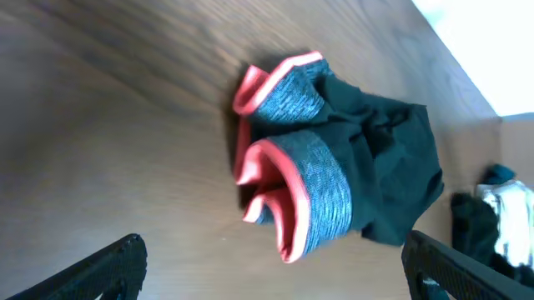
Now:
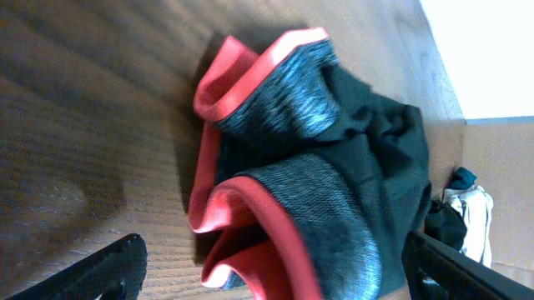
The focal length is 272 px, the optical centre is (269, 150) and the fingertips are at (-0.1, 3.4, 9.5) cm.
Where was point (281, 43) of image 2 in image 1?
[283, 66]
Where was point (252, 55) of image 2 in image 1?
[266, 75]
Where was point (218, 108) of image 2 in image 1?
[247, 108]
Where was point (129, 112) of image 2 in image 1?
[197, 115]
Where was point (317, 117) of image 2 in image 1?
[309, 107]
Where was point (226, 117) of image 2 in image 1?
[252, 111]
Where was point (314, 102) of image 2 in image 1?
[306, 99]
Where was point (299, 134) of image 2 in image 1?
[299, 119]
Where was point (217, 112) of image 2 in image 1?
[247, 109]
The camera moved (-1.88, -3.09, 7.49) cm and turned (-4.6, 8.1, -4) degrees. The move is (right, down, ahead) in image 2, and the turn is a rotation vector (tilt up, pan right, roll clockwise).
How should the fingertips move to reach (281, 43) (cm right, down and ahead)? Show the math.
Match in image 1: (283, 66)
Lens distortion: small
Corrected for the turn = (283, 66) rotated by (4.6, -8.1, 4) degrees = (251, 41)
Shift in x = 251 - 281 = -30 px
Pixels from centre = 251 - 269 = -18 px
Depth = (focal length * move right - pixels from centre * move ahead) / shift = (272 * (-1.88) - (-18) * 7.49) / (-30) = (-511.36 - (-134.82)) / (-30) = -376.54 / (-30) = 12.6 cm
Right of the camera = (x - centre x) * depth / focal length = (281 - 269) * 12.6 / 272 = 0.6 cm
Down from the camera = (y - centre y) * depth / focal length = (43 - 150) * 12.6 / 272 = -5.0 cm
From the fingertips = (right, down, depth) - fingertips = (0.6, -5.0, 12.6) - (-0.1, 3.4, 9.5) = (0.7, -8.4, 3.1) cm
Would the fingertips close on that exact spot? no
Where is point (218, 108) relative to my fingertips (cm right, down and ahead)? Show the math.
Match in image 1: (247, 108)
Lens distortion: small
Corrected for the turn = (247, 108) rotated by (4.6, -8.1, 4) degrees = (211, 81)
Shift in y = 81 - 108 = -27 px
Pixels from centre = 81 - 150 = -69 px
Depth = (focal length * move down - pixels from centre * move ahead) / shift = (272 * (-3.09) - (-69) * 7.49) / (-27) = (-840.48 - (-516.81)) / (-27) = -323.67 / (-27) = 12.0 cm
Right of the camera = (x - centre x) * depth / focal length = (218 - 269) * 12.0 / 272 = -2.2 cm
Down from the camera = (y - centre y) * depth / focal length = (108 - 150) * 12.0 / 272 = -1.9 cm
From the fingertips = (right, down, depth) - fingertips = (-2.2, -1.9, 12.0) - (-0.1, 3.4, 9.5) = (-2.1, -5.3, 2.5) cm
Would the fingertips close on that exact spot? no
